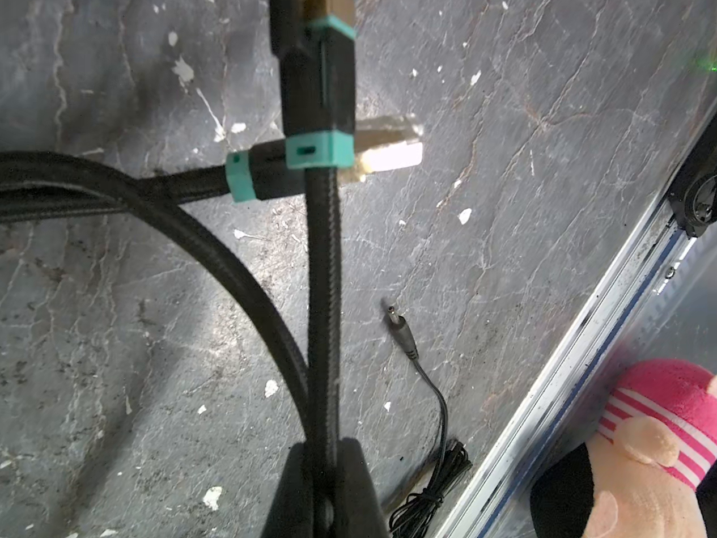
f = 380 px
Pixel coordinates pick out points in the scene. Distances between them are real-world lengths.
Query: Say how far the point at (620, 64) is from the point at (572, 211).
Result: 7.3 cm
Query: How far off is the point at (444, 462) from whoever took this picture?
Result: 24.3 cm
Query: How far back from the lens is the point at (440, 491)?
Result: 23.3 cm
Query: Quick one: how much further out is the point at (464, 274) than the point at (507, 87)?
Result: 3.1 cm
